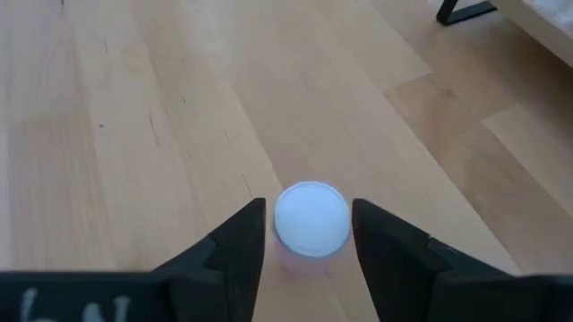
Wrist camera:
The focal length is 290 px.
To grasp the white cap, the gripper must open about 1 in.
